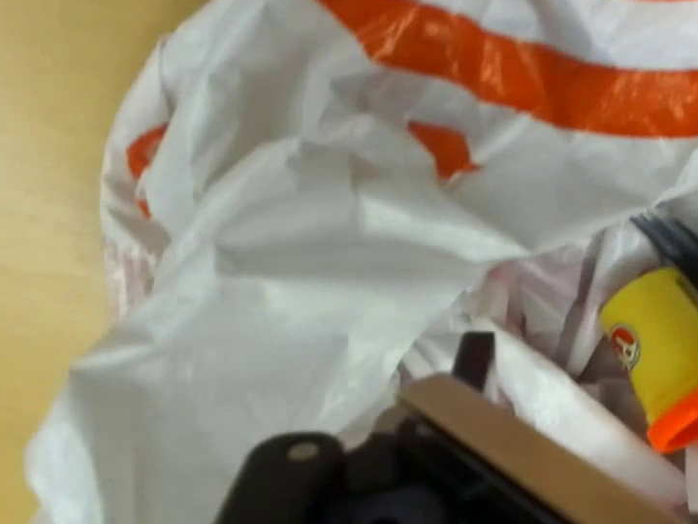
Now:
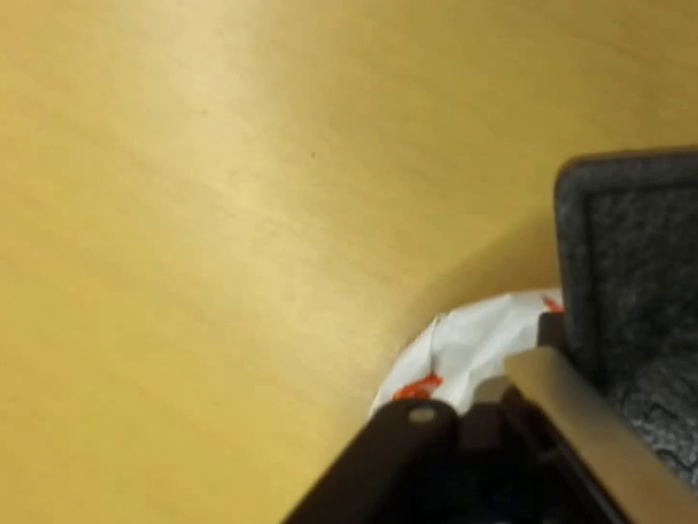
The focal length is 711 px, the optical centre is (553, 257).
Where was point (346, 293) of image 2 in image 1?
[51, 64]
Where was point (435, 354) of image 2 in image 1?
[169, 88]
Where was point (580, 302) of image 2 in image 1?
moved
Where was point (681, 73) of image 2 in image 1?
out of view
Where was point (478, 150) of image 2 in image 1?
out of view
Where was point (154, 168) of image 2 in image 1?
out of view
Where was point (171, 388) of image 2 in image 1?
out of view
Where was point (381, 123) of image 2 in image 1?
out of view
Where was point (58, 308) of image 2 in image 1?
out of view
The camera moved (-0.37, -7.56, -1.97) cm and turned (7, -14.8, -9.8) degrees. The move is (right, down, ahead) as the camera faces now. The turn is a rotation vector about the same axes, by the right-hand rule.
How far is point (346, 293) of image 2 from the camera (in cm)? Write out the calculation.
Match in image 1: (51, 64)
Lens distortion: small
With the camera's turn undone = (51, 64) rotated by (-7, 14.8, 9.8) degrees = (323, 117)
Shift in y = 117 − 293 = -176 px
Pixels from centre = 117 − 257 = -140 px
Depth = (focal length × move down − pixels from centre × move ahead) ÷ shift = (711 × (-7.56) − (-140) × (-1.97)) ÷ (-176) = (-5375.16 − 275.8) ÷ (-176) = -5650.96 ÷ (-176) = 32.1 cm
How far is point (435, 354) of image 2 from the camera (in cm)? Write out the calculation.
Match in image 1: (169, 88)
Lens distortion: small
With the camera's turn undone = (169, 88) rotated by (-7, 14.8, 9.8) degrees = (409, 148)
Shift in y = 148 − 354 = -206 px
Pixels from centre = 148 − 257 = -109 px
Depth = (focal length × move down − pixels from centre × move ahead) ÷ shift = (711 × (-7.56) − (-109) × (-1.97)) ÷ (-206) = (-5375.16 − 214.73) ÷ (-206) = -5589.89 ÷ (-206) = 27.1 cm
